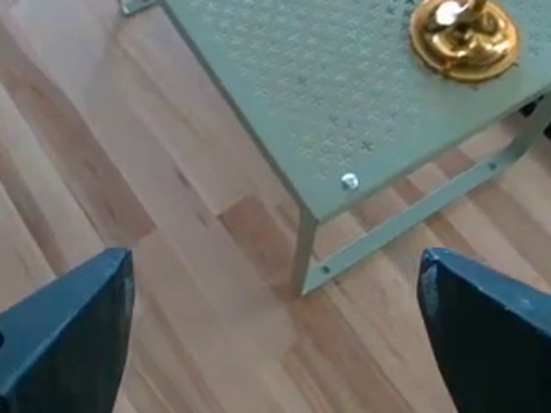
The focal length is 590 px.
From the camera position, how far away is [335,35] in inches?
14.68

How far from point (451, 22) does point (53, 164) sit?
1.104 ft

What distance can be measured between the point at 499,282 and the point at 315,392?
371 mm

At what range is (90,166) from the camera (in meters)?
0.497

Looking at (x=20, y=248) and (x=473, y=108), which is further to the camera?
(x=20, y=248)

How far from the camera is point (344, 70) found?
0.364 metres

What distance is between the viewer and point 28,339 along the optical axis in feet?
0.223

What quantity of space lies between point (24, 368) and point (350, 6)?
1.182 ft

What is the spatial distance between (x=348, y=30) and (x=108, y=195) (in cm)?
24.2

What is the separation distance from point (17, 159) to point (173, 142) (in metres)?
0.137

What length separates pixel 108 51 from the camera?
54.0 cm

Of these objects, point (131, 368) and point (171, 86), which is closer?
point (131, 368)

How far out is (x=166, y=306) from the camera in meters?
0.458

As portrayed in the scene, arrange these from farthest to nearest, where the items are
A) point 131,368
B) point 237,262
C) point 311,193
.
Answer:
point 237,262 > point 131,368 > point 311,193

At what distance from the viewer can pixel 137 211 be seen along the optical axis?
48.4cm

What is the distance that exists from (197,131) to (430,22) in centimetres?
22.6

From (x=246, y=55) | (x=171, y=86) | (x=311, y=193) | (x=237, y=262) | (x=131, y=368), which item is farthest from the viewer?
(x=171, y=86)

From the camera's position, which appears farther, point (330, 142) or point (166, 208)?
point (166, 208)

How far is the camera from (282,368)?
446 millimetres

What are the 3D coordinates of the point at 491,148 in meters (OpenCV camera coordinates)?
(0.185, -0.051, 0.519)

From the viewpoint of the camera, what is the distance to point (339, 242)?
1.585 ft

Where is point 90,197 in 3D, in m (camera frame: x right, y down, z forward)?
(-0.157, -0.008, 0.487)

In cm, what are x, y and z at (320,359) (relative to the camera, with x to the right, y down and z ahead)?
(3.3, 11.3, 45.0)
